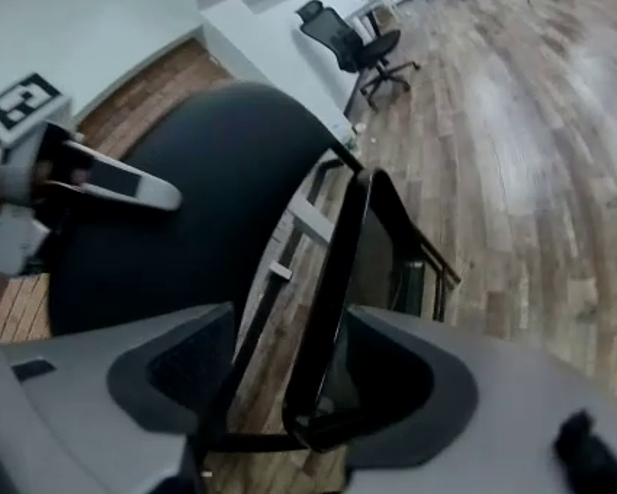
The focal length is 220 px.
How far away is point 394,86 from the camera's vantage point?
1.751 m

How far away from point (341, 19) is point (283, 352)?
2.888 meters

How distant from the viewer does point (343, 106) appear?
1.994 metres

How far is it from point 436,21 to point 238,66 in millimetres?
3109

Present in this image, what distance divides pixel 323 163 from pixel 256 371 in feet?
5.088

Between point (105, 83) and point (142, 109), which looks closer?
point (105, 83)

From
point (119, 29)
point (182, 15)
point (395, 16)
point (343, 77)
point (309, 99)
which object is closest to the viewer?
point (119, 29)

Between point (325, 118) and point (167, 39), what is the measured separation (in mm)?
1204

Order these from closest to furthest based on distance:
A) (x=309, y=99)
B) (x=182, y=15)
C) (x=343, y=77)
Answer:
(x=182, y=15)
(x=309, y=99)
(x=343, y=77)

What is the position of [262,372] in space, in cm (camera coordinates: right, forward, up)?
(-24.5, 118.6, -71.7)

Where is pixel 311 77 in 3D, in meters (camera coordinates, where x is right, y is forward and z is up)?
(0.050, 1.384, 1.298)

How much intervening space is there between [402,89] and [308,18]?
44.80 inches

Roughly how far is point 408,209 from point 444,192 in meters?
0.203

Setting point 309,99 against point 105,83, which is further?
point 309,99

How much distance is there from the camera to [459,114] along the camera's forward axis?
1104mm

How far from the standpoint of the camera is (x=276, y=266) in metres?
1.348

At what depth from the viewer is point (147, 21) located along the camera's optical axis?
0.579 m

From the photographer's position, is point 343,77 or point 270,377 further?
point 343,77

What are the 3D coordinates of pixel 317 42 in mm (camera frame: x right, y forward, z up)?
(150, 1721, 2147)

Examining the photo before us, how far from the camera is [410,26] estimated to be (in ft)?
7.430

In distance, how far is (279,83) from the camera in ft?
3.840

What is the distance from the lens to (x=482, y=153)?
0.918m

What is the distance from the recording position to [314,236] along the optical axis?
55.2cm
